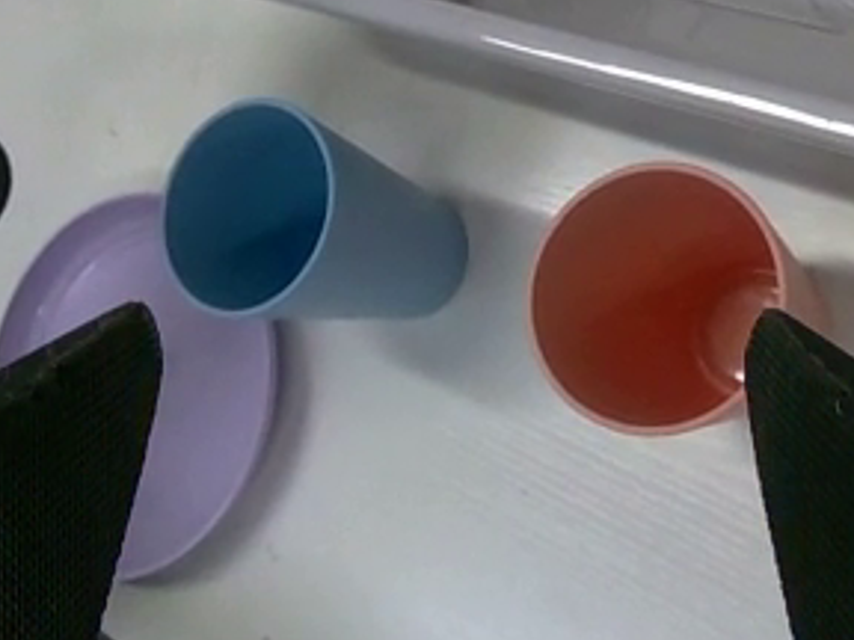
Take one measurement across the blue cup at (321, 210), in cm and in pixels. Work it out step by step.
True size ≈ 13.2 cm
Edges: (167, 206), (458, 214)
Size in pixels = sqrt((458 - 167)^2 + (214 - 206)^2) = 291 px
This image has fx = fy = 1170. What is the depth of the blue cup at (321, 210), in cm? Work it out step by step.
Depth = focal length * true size / size in pixels = 1170 * 13.2 / 291 = 53.1 cm
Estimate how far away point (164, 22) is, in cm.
67.7
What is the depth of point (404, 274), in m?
0.497
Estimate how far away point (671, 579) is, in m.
0.470
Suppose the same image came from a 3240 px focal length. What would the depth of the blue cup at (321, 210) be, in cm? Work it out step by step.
Depth = focal length * true size / size in pixels = 3240 * 13.2 / 291 = 147.0 cm
